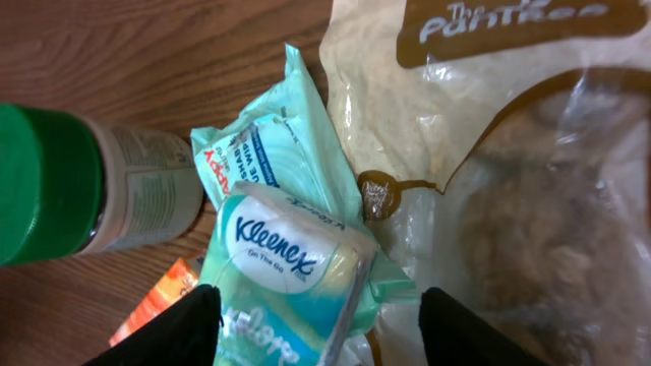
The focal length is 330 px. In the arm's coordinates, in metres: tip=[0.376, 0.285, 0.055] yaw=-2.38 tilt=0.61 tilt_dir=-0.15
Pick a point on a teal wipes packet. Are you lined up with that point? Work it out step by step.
Teal wipes packet: pixel (288, 264)
Going straight down, the gripper lands at: (325, 300)
Offset right in the image ≈ -0.011 m
Offset up in the image ≈ 0.009 m
Image right, in the arm's axes = (cos(yaw), sin(yaw)) = (cos(-2.38), sin(-2.38)) = (-0.724, -0.690)
Image up, in the arm's axes = (-sin(yaw), cos(yaw)) = (0.690, -0.724)
Move = offset right * image right + offset up * image up = -0.011 * (-0.724, -0.690) + 0.009 * (0.690, -0.724) = (0.014, 0.001) m
Goal = tip + move = (0.376, 0.285) + (0.014, 0.001) = (0.390, 0.286) m
Length of the move = sqrt(0.014^2 + 0.001^2) = 0.014 m
Lined up (within 0.02 m)? 0.014 < 0.02, so yes
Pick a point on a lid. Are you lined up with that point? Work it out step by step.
Lid: pixel (51, 166)
Going straight down, the gripper lands at: (325, 300)
Offset right in the image ≈ -0.103 m
Offset up in the image ≈ 0.040 m
Image right, in the arm's axes = (cos(yaw), sin(yaw)) = (cos(-2.38), sin(-2.38)) = (-0.724, -0.690)
Image up, in the arm's axes = (-sin(yaw), cos(yaw)) = (0.690, -0.724)
Move = offset right * image right + offset up * image up = -0.103 * (-0.724, -0.690) + 0.040 * (0.690, -0.724) = (0.102, 0.042) m
Goal = tip + move = (0.376, 0.285) + (0.102, 0.042) = (0.478, 0.327) m
Length of the move = sqrt(0.102^2 + 0.042^2) = 0.110 m
Lined up (within 0.02 m)? 0.110 >= 0.02, so no
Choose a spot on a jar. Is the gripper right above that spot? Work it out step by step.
Jar: pixel (103, 191)
Going straight down, the gripper lands at: (325, 300)
Offset right in the image ≈ -0.101 m
Offset up in the image ≈ 0.032 m
Image right, in the arm's axes = (cos(yaw), sin(yaw)) = (cos(-2.38), sin(-2.38)) = (-0.724, -0.690)
Image up, in the arm's axes = (-sin(yaw), cos(yaw)) = (0.690, -0.724)
Move = offset right * image right + offset up * image up = -0.101 * (-0.724, -0.690) + 0.032 * (0.690, -0.724) = (0.095, 0.047) m
Goal = tip + move = (0.376, 0.285) + (0.095, 0.047) = (0.471, 0.332) m
Length of the move = sqrt(0.095^2 + 0.047^2) = 0.106 m
Lined up (within 0.02 m)? 0.106 >= 0.02, so no
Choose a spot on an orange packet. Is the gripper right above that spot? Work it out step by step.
Orange packet: pixel (179, 280)
Going straight down, the gripper lands at: (325, 300)
Offset right in the image ≈ -0.094 m
Offset up in the image ≈ -0.013 m (measured parallel to the ground, though from here the point appears above the landing spot)
Image right, in the arm's axes = (cos(yaw), sin(yaw)) = (cos(-2.38), sin(-2.38)) = (-0.724, -0.690)
Image up, in the arm's axes = (-sin(yaw), cos(yaw)) = (0.690, -0.724)
Move = offset right * image right + offset up * image up = -0.094 * (-0.724, -0.690) + (-0.013) * (0.690, -0.724) = (0.059, 0.074) m
Goal = tip + move = (0.376, 0.285) + (0.059, 0.074) = (0.435, 0.359) m
Length of the move = sqrt(0.059^2 + 0.074^2) = 0.095 m
Lined up (within 0.02 m)? 0.095 >= 0.02, so no
